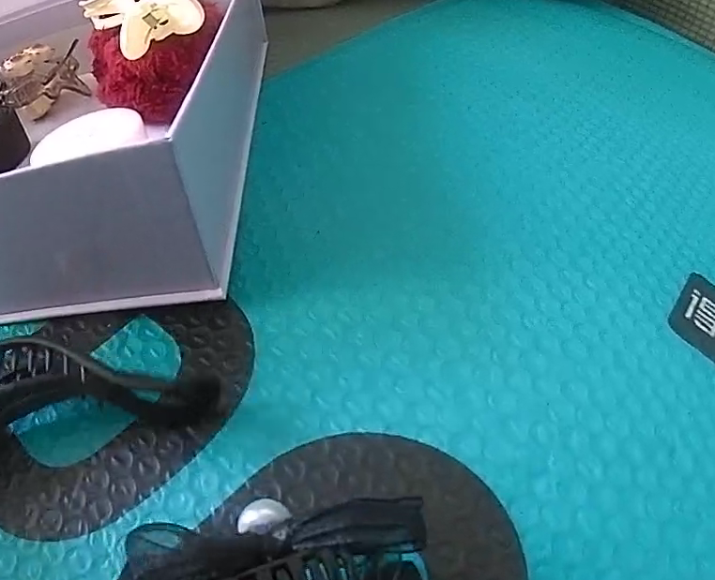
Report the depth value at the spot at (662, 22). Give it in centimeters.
The spot at (662, 22) sits about 42.2 cm away.
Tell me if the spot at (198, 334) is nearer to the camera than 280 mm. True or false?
True.
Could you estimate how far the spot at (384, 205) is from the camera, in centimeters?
Depth: 21.5 cm.
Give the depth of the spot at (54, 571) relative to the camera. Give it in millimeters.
About 122 mm.
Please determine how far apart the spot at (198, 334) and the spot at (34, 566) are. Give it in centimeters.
That's roughly 8.6 cm.
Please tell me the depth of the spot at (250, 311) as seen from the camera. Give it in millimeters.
Somewhere near 181 mm.
